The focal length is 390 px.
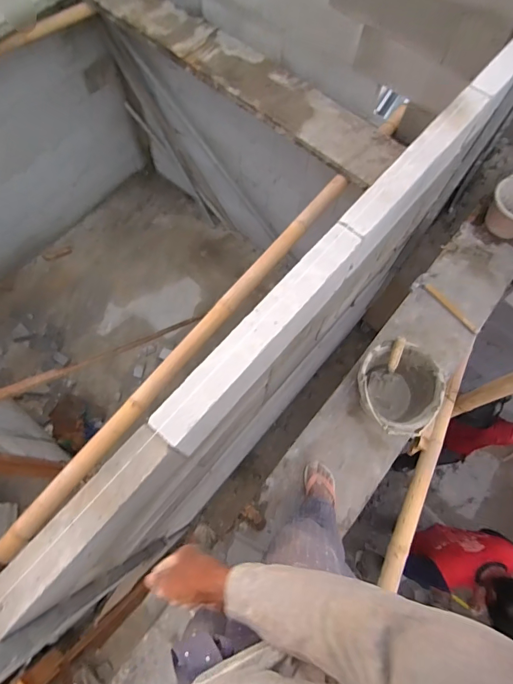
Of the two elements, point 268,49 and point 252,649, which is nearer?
point 252,649

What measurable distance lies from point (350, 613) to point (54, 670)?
1318mm

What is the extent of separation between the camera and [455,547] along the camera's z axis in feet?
6.496

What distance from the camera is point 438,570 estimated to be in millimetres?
1867

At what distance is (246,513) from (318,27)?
246.8 centimetres

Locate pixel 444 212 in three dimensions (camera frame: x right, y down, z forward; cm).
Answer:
(116.0, -80.1, 238.7)

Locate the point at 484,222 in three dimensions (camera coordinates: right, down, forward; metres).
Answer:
(1.062, -0.555, 1.803)

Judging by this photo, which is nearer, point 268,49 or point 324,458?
point 324,458

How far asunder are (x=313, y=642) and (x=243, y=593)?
0.096 m

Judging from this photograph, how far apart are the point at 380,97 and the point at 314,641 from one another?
8.211ft

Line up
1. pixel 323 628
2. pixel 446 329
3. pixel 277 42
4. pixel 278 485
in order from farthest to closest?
pixel 277 42, pixel 446 329, pixel 278 485, pixel 323 628

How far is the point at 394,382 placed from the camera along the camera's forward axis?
1437 millimetres

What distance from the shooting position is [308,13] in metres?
2.104

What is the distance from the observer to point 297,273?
0.861m

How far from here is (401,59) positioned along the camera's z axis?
196.3cm

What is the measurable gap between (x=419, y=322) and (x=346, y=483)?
0.738 m

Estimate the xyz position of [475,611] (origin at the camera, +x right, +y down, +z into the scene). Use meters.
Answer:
(1.243, 1.530, 2.202)

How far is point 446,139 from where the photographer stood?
1.025m

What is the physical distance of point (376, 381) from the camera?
1420 millimetres

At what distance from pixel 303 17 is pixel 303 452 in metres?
2.302

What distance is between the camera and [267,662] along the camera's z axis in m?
0.418

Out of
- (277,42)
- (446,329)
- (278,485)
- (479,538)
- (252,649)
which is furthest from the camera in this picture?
(277,42)

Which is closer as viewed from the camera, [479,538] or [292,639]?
[292,639]
